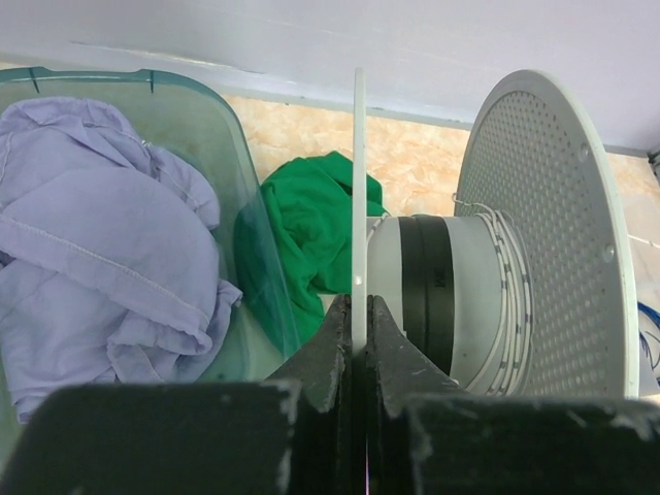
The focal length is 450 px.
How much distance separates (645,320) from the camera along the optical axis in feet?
2.088

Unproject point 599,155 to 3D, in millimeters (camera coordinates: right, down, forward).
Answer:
(71, -24, 112)

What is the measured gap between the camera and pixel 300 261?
0.429 metres

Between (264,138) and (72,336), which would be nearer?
(72,336)

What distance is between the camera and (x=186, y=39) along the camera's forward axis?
55.0 cm

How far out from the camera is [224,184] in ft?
1.562

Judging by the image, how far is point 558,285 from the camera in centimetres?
12.9

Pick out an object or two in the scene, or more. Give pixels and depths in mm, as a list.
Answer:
- pale-grey spool [546, 226]: 138 mm

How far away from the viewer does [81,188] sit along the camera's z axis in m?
0.375

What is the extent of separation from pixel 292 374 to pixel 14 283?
368mm

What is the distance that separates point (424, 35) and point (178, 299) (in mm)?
446

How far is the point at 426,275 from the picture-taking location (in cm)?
15.7

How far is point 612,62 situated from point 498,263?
0.673 meters

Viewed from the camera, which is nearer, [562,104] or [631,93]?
[562,104]

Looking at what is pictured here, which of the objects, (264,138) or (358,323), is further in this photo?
(264,138)

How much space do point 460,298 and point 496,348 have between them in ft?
0.070

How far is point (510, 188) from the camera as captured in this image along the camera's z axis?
0.543ft

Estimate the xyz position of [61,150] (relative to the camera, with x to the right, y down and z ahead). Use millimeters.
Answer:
(-233, -85, 401)
